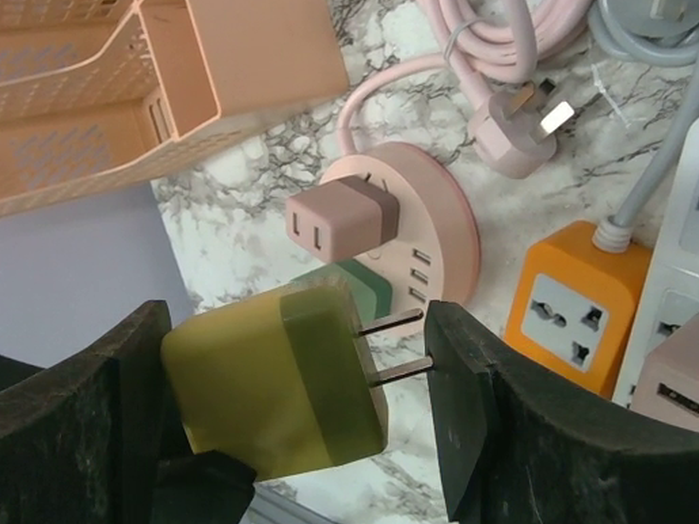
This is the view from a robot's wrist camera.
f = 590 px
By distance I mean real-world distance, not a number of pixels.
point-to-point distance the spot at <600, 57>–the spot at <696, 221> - 7.8cm.
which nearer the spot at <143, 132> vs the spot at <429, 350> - The spot at <429, 350>.
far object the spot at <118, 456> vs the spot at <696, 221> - The spot at <696, 221>.
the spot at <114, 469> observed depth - 9.8cm.
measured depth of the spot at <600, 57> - 23.1cm.
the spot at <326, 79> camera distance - 33.9cm.
